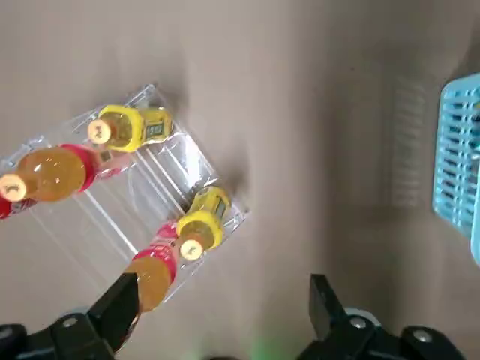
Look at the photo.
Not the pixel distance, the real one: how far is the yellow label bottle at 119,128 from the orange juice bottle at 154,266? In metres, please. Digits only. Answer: 0.184
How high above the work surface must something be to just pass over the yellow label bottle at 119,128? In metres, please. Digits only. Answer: 0.218
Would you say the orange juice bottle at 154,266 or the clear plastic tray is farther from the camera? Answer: clear plastic tray
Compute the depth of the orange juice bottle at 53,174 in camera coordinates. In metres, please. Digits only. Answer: 0.327
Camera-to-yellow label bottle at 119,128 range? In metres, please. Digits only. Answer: 0.368
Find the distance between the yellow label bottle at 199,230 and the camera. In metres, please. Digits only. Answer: 0.406
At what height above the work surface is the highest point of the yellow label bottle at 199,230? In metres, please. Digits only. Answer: 0.218
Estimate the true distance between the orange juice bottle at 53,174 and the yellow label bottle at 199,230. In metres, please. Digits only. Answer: 0.190
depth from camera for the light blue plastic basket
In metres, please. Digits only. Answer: 0.487
